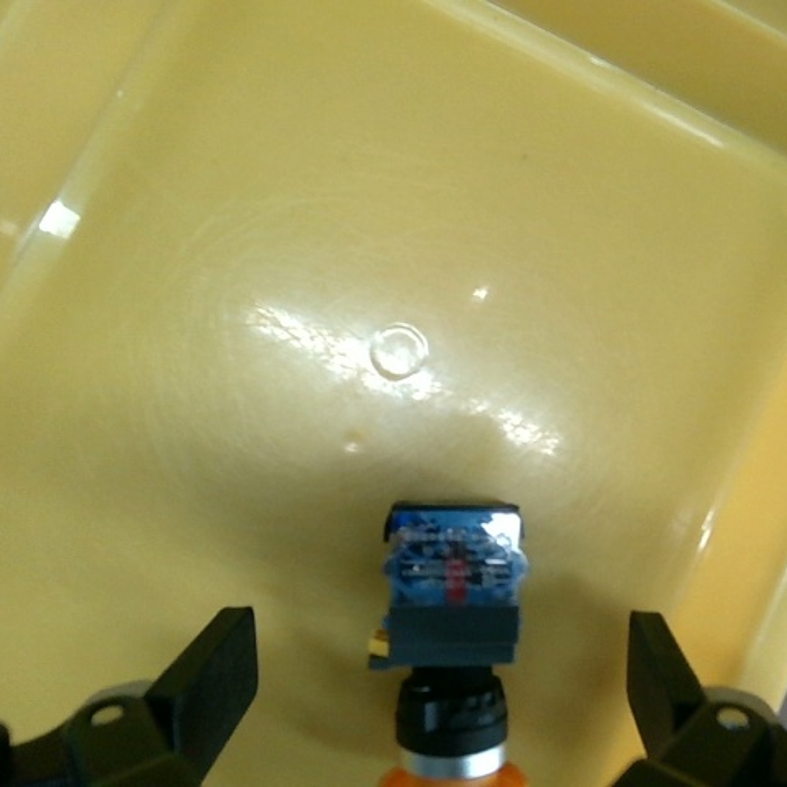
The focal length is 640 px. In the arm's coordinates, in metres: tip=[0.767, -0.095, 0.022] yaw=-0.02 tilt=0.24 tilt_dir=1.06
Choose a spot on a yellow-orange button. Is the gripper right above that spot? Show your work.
Yellow-orange button: at (453, 597)
Spot straight below the gripper: (447, 627)
Offset right in the picture ~ 0.002 m
Offset up in the picture ~ 0.008 m
Picture right, in the arm's axes = (cos(yaw), sin(yaw)) = (cos(-0.02), sin(-0.02)) = (1.000, -0.020)
Picture up, in the arm's axes = (-sin(yaw), cos(yaw)) = (0.020, 1.000)
Move = offset right * picture right + offset up * picture up = 0.002 * (1.000, -0.020) + 0.008 * (0.020, 1.000) = (0.002, 0.008) m
Goal = tip + move = (0.767, -0.095) + (0.002, 0.008) = (0.769, -0.087) m
Distance to move = sqrt(0.002**2 + 0.008**2) = 0.008 m
Lined up (within 0.02 m)? 0.008 < 0.02, so yes
